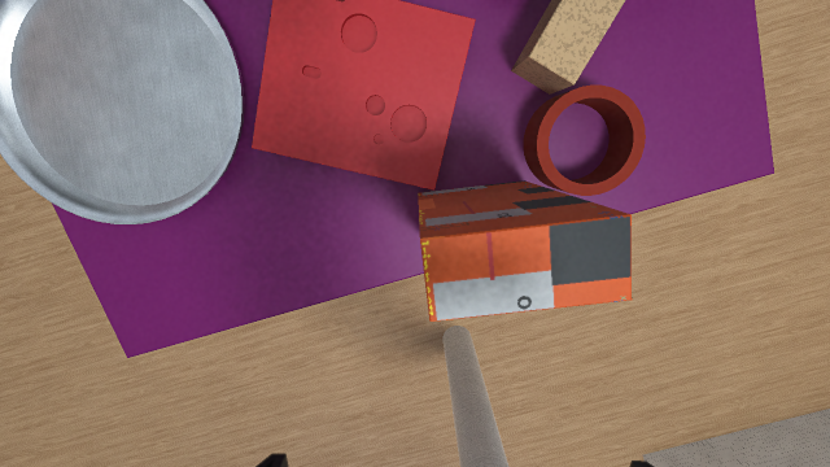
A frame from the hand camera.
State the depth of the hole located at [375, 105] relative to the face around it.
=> 0.006 m.
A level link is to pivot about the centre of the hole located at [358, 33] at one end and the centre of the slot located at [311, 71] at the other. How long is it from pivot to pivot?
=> 0.054 m.
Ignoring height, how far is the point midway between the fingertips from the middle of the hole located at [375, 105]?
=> 0.141 m.
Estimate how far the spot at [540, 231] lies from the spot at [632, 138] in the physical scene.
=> 0.220 m.
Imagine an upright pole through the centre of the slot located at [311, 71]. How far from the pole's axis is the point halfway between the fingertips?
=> 0.192 m.
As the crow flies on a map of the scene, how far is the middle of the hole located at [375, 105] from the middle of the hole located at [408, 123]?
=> 0.034 m.
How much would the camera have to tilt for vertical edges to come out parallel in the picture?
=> 78 degrees.
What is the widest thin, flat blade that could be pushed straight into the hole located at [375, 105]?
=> 0.018 m.
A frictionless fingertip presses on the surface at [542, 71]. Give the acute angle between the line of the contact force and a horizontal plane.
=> 1 degree.
